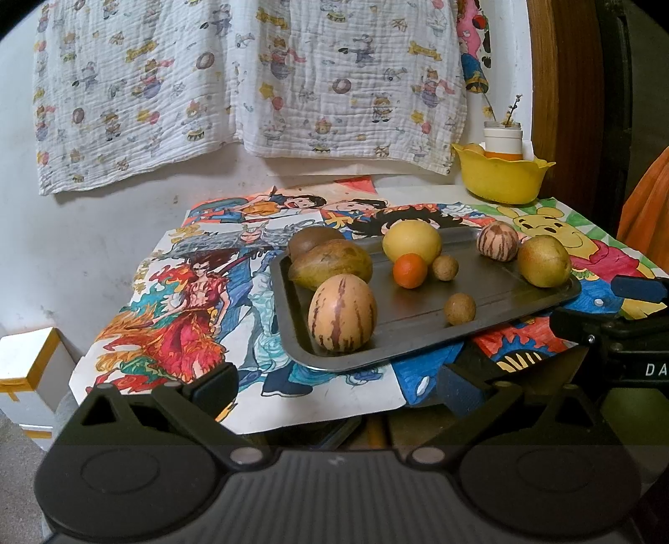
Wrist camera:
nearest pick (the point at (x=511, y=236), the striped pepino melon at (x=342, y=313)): striped pepino melon at (x=342, y=313)
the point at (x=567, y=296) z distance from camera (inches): 9
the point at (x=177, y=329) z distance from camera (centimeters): 26
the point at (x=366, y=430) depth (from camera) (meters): 0.18
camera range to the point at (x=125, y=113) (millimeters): 435
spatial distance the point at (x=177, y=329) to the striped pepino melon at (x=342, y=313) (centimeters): 16
